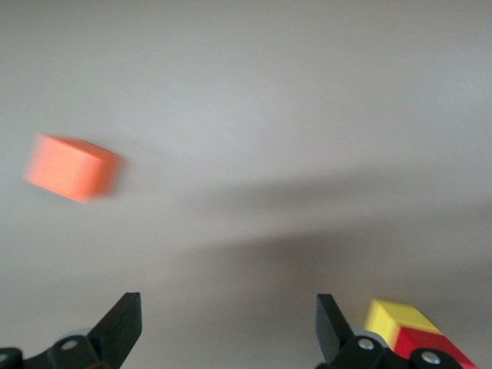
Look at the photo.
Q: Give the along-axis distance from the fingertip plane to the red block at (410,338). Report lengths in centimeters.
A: 9.8 cm
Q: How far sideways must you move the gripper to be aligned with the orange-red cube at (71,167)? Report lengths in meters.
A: Left 0.162 m
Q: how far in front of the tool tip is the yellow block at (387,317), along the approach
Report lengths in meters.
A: 0.142 m
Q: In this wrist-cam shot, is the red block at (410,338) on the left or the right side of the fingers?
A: Right
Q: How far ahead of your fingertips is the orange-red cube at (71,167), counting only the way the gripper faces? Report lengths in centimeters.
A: 12.9 cm
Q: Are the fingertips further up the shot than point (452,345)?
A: Yes
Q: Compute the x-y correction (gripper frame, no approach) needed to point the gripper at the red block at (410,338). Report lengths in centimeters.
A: Right 15.8 cm / down 8.4 cm
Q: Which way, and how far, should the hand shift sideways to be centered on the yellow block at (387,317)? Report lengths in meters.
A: Right 0.157 m
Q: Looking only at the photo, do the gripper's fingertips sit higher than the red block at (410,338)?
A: Yes
